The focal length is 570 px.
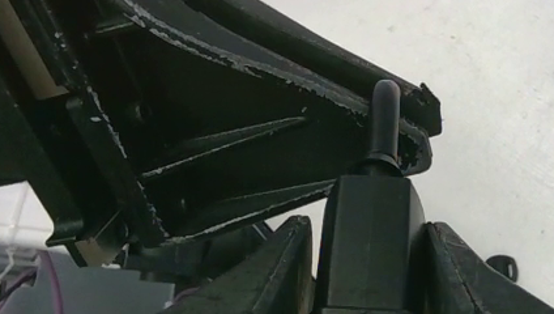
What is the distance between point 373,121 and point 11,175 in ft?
0.36

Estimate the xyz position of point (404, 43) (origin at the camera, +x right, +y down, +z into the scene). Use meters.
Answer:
(0.130, -0.116, 0.569)

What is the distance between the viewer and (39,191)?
0.16 meters

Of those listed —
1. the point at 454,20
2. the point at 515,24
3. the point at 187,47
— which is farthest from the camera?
the point at 454,20

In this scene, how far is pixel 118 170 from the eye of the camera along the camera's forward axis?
0.530ft

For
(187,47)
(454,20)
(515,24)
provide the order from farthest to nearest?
(454,20), (515,24), (187,47)

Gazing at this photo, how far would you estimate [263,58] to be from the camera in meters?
0.15

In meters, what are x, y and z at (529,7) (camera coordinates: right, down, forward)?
(0.233, -0.139, 0.495)

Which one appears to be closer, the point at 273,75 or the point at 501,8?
the point at 273,75

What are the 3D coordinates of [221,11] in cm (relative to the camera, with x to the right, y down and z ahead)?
(-1.5, -4.2, 17.0)

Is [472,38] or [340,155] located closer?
[340,155]

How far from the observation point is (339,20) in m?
0.63

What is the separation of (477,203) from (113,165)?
387 millimetres

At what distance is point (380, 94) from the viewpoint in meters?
0.15

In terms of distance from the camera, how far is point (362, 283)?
0.368 ft

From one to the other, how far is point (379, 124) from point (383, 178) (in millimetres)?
23

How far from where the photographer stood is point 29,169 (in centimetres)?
16.1

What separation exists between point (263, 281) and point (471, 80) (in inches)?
18.17

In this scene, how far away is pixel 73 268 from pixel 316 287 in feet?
2.38

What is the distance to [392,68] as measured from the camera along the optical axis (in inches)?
22.43

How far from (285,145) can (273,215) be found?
22 millimetres

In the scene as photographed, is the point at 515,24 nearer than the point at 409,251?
No

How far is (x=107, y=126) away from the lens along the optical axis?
155mm
